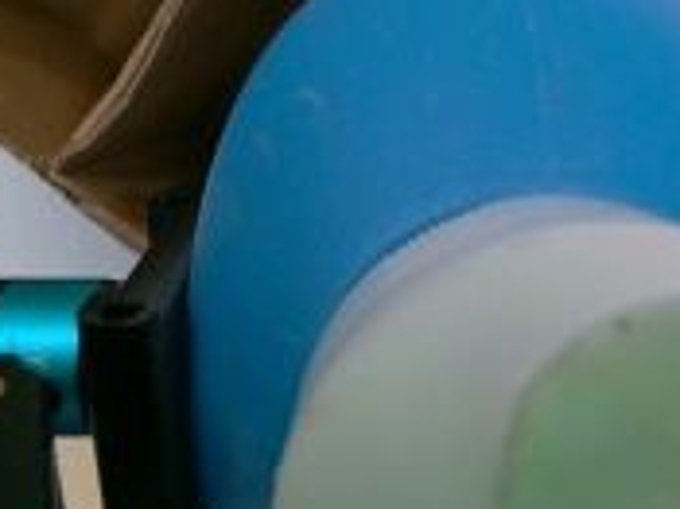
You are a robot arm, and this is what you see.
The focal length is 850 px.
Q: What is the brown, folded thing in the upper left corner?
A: Part of a cardboard box
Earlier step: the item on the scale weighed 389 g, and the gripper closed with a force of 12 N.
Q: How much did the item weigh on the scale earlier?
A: 389 g
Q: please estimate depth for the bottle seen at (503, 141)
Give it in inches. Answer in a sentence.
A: The distance between the lens and the bottle seen at (503, 141) is 3.0 inches.
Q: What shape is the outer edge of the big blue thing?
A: Its outer edge is rounded, in a smooth curve.
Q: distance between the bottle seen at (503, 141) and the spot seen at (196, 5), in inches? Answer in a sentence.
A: The 3D distance between the bottle seen at (503, 141) and the spot seen at (196, 5) comes to 6.2 inches.
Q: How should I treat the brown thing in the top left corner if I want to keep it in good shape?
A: Keep it dry and don't crush it.
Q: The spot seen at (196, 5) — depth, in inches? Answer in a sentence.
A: Relative to the camera, the spot seen at (196, 5) sits at a depth of 8.5 inches.
